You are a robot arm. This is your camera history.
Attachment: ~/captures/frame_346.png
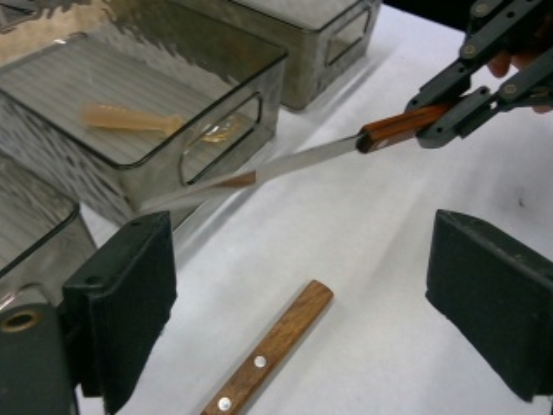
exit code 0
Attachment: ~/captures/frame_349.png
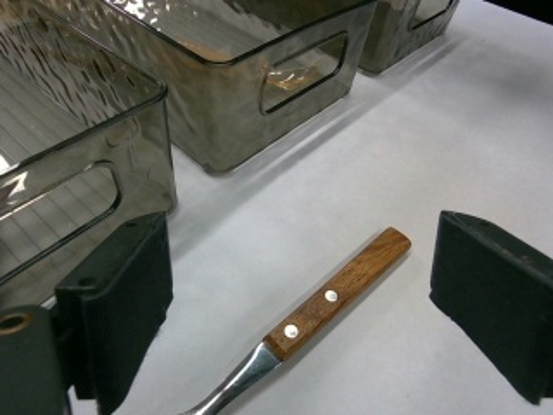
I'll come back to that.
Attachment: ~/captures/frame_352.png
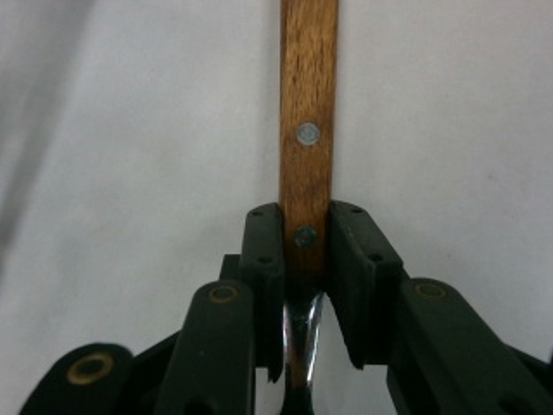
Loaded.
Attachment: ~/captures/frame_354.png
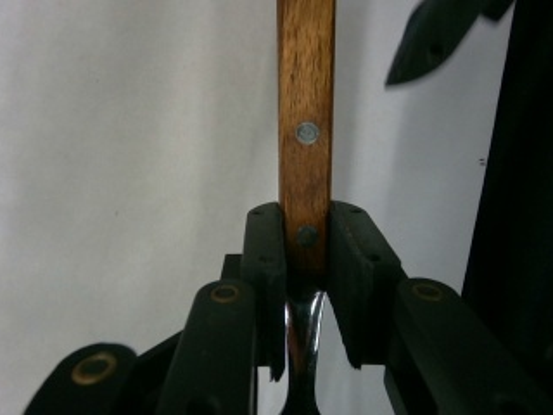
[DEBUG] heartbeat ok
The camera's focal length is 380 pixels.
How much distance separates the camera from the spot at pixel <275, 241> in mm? approximately 80 mm
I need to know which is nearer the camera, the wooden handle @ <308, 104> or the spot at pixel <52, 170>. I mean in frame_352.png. the wooden handle @ <308, 104>
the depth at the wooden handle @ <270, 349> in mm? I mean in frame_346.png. approximately 200 mm
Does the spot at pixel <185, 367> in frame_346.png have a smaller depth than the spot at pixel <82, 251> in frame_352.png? nope
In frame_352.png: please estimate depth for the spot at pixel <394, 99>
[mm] approximately 108 mm
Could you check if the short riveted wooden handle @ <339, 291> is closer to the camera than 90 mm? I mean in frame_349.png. nope
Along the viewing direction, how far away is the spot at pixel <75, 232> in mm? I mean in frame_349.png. approximately 159 mm
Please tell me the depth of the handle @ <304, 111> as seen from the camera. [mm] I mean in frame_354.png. approximately 83 mm
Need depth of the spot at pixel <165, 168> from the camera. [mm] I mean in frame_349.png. approximately 183 mm
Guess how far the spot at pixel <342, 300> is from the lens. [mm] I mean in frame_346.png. approximately 234 mm
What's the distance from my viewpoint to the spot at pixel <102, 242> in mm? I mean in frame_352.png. approximately 111 mm
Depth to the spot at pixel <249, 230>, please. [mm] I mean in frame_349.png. approximately 209 mm
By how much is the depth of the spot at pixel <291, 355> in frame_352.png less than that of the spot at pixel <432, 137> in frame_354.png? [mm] 61 mm
